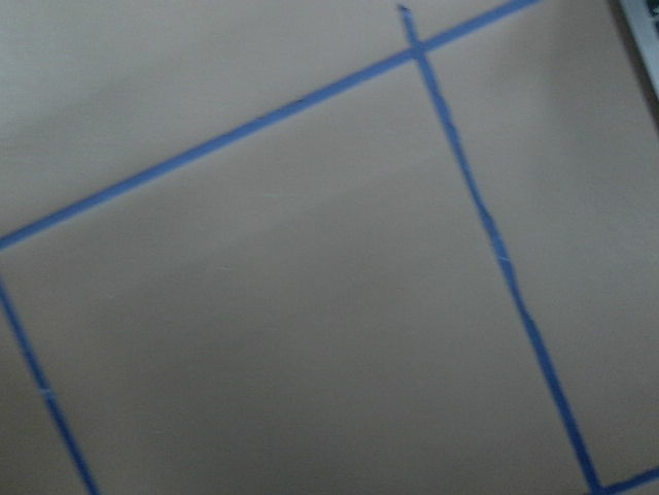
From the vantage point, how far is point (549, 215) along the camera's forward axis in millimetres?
383

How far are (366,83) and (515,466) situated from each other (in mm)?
338

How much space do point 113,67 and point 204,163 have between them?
11.0cm

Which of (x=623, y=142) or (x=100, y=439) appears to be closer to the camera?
(x=623, y=142)

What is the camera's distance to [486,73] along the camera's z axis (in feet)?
1.24

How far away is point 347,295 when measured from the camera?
1.303 ft

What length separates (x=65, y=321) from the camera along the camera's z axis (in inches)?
16.29

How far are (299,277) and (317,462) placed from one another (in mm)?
159

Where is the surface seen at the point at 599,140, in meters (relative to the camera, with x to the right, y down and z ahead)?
(0.212, -0.086, 0.376)

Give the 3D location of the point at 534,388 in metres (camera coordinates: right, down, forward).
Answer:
(0.168, 0.113, 0.392)

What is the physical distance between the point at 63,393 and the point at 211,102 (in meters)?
0.28

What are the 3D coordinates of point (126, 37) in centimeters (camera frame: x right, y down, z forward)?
(-16.9, -17.6, 39.5)

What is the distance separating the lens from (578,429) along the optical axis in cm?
39.2

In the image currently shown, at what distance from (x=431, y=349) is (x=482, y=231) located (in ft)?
0.34

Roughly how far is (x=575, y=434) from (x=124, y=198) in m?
0.42

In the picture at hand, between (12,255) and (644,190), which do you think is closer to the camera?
(644,190)

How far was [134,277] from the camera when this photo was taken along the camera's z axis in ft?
1.34

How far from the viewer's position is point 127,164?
1.318 ft

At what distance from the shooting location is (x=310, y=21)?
0.39 m

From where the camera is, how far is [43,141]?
1.329 feet

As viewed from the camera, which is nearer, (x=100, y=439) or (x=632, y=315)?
(x=632, y=315)
